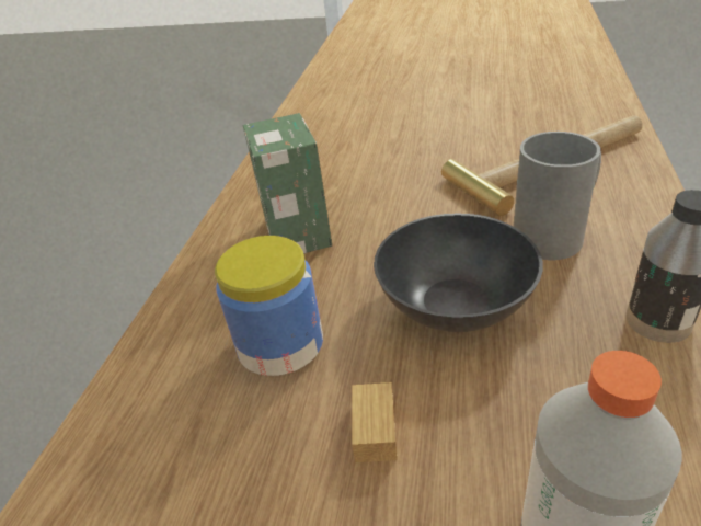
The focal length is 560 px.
- farther item, the point at (421, 224) vs the bottle at (604, 449): the point at (421, 224)
- camera range to the point at (284, 318): 0.459 m
- the hammer at (508, 172) range from camera: 0.694 m
- farther one between the point at (478, 437) and the mug at (555, 191): the mug at (555, 191)
- estimated depth of the bowl at (458, 271): 0.580 m
- viewer distance to the point at (521, 486): 0.399 m
- the point at (472, 273) depth value: 0.575 m
